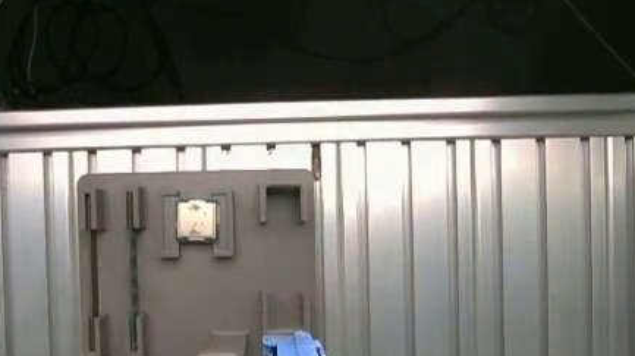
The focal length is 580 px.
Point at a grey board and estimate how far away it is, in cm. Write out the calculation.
Pixel: (197, 258)
Edges: (80, 298), (313, 292)
Size in pixels = sqrt((313 - 80)^2 + (298 - 292)^2) = 233 px
Real size: about 20.2 cm
Distance = focal length * real size / size in pixels = 580 * 20.2 / 233 = 50.3 cm
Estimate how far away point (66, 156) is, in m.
0.515
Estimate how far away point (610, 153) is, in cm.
51.2
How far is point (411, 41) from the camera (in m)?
1.335
